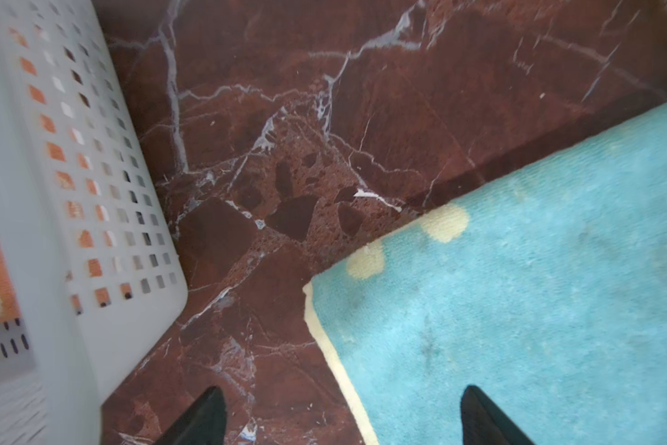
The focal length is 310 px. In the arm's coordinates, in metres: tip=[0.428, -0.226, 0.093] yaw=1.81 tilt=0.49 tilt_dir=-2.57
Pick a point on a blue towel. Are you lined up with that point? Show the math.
Blue towel: at (586, 290)
Where the gripper would land: (362, 334)
Gap right in the picture ≈ 0.110 m
Gap up in the picture ≈ 0.021 m
Picture right, in the arm's axes = (cos(yaw), sin(yaw)) = (cos(1.81), sin(1.81)) = (-0.237, 0.972)
Picture up, in the arm's axes = (-sin(yaw), cos(yaw)) = (-0.972, -0.237)
Move = gap right * picture right + gap up * picture up = 0.110 * (-0.237, 0.972) + 0.021 * (-0.972, -0.237) = (-0.046, 0.102) m
Target = tip + move = (0.428, -0.226) + (-0.046, 0.102) = (0.382, -0.124) m
Distance to move = sqrt((-0.046)^2 + 0.102^2) = 0.112 m
Lined up (within 0.02 m)? 0.112 >= 0.02, so no
